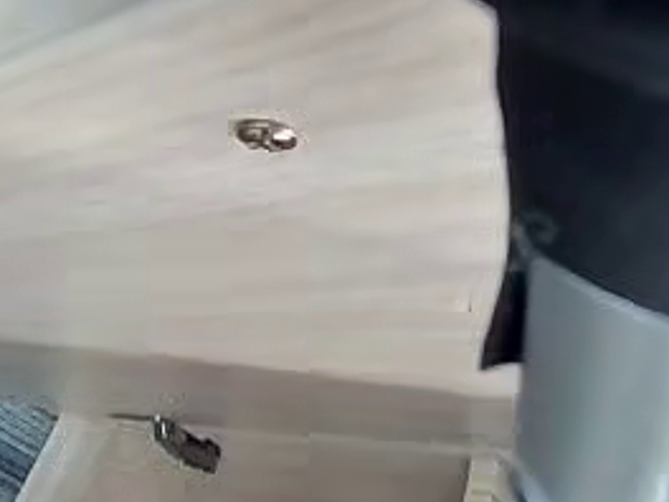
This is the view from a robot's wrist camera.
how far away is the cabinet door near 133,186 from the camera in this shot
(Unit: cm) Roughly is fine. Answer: That's 13 cm.
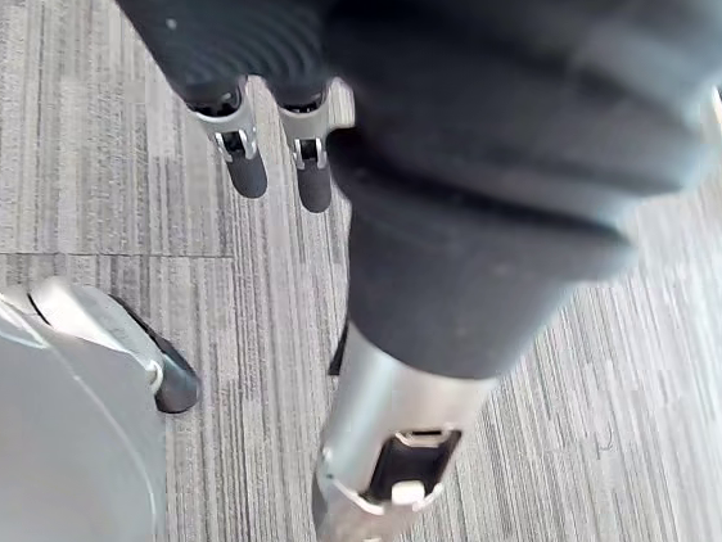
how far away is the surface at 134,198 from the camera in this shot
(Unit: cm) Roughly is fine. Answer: That's 54 cm.
